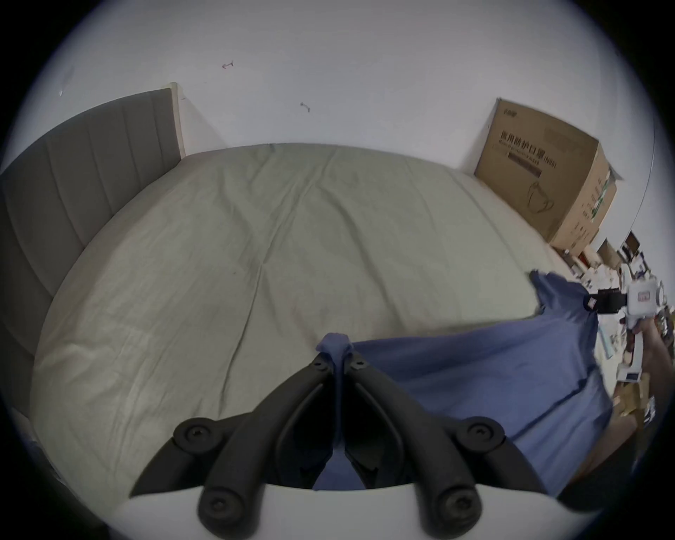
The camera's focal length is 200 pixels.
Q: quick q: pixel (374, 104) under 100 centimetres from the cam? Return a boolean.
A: True
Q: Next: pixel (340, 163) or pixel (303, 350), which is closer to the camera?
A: pixel (303, 350)
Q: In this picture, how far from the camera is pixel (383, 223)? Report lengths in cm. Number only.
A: 34.5
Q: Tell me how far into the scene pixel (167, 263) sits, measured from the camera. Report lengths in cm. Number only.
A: 22.9
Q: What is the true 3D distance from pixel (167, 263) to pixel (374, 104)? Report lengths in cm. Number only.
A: 89.7
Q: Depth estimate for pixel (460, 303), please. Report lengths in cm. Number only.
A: 24.1
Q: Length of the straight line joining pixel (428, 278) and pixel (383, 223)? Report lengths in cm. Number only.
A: 13.3
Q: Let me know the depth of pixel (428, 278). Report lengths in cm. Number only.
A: 26.5
